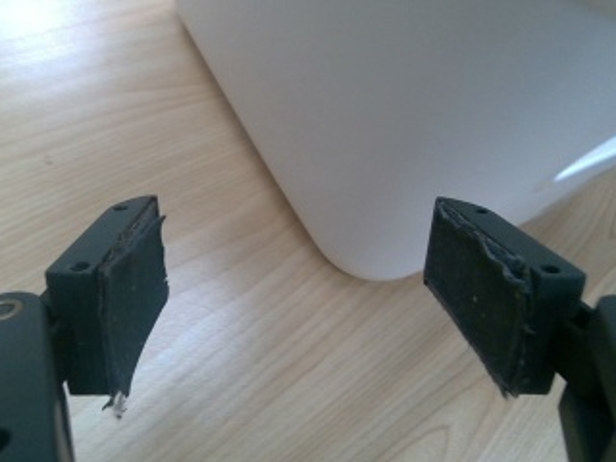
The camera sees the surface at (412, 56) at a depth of 121 mm.
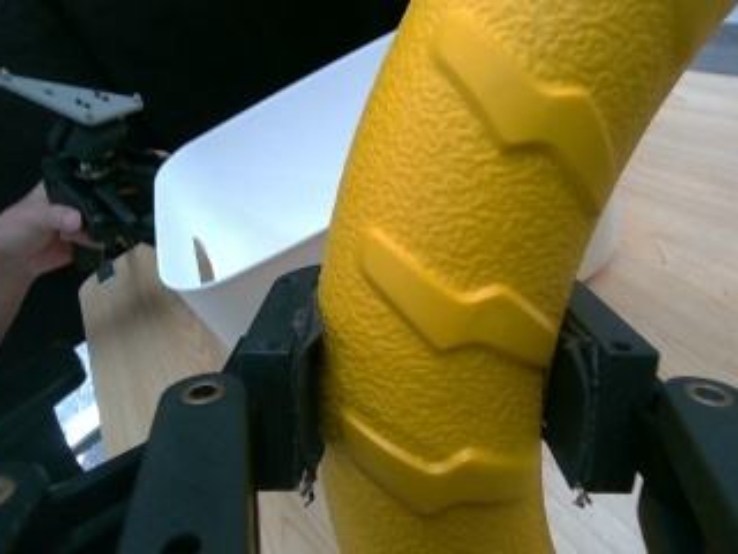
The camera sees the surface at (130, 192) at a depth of 429 mm.
